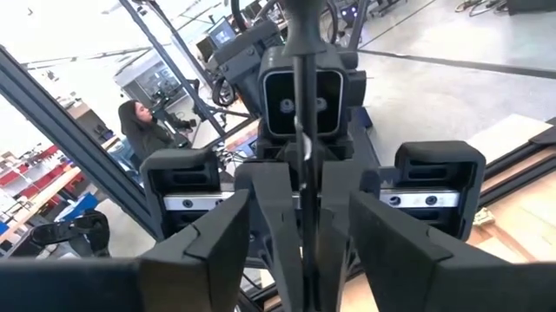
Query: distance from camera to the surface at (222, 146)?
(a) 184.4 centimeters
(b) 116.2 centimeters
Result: (a)
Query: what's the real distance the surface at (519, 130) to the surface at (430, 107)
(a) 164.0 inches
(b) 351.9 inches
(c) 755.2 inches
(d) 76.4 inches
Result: (d)
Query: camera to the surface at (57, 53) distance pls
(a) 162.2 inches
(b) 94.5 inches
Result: (a)
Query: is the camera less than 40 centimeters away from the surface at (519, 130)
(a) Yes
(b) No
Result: (b)
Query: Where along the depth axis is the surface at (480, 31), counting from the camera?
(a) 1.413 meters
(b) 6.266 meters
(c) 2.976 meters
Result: (c)
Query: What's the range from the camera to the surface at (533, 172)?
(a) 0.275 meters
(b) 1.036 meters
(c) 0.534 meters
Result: (c)
